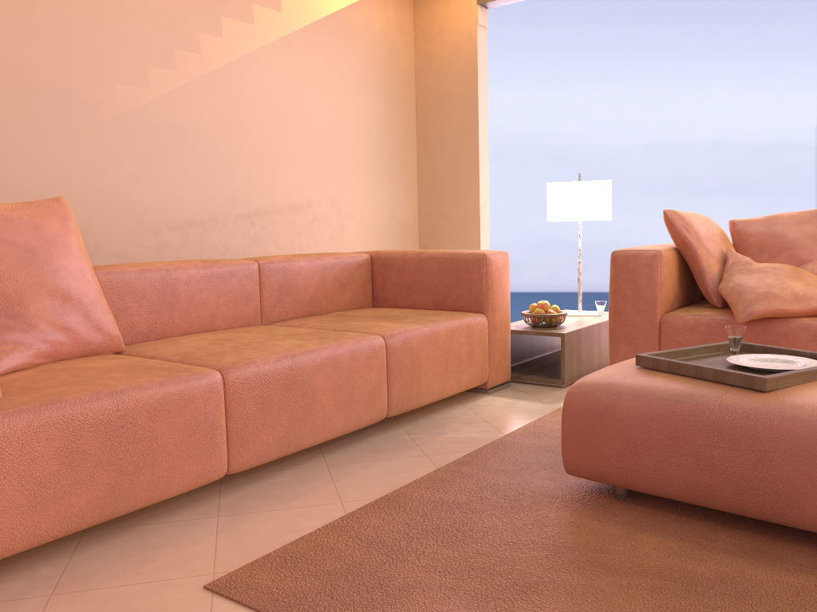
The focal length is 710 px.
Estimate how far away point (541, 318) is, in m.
3.572
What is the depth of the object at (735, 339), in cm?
217.9
